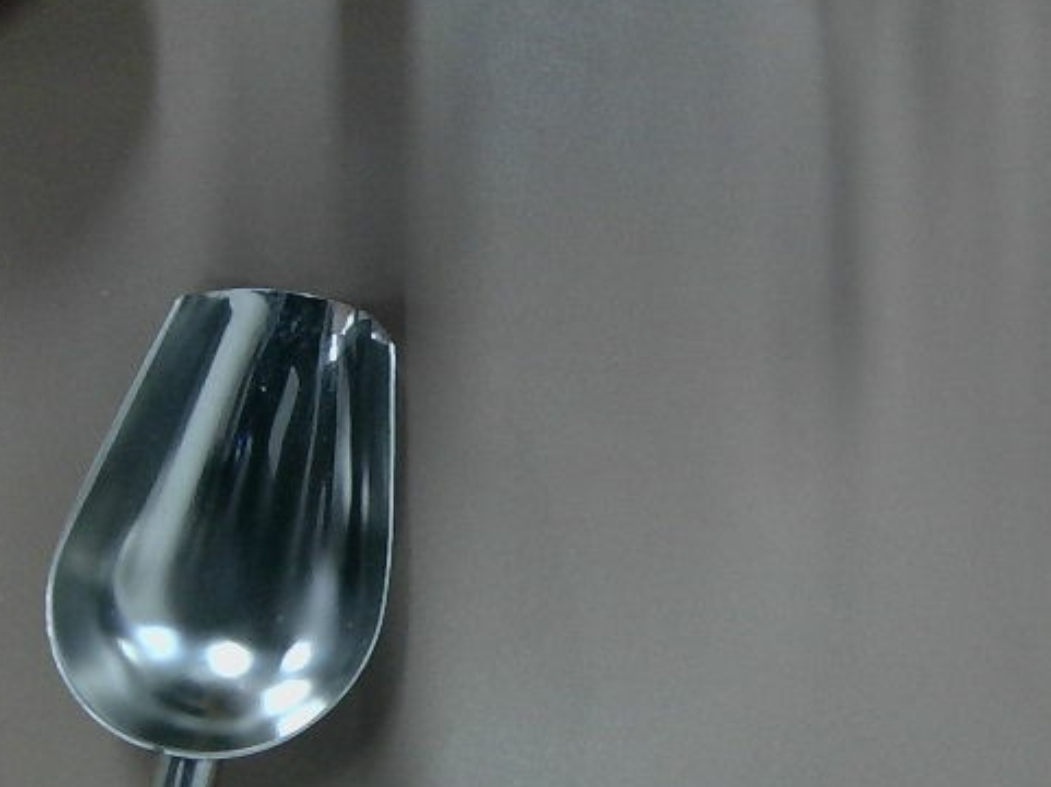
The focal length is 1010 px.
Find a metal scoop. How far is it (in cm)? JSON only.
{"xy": [228, 541], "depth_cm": 29.0}
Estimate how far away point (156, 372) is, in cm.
30.1
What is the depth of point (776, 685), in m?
0.34
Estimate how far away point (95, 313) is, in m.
0.33
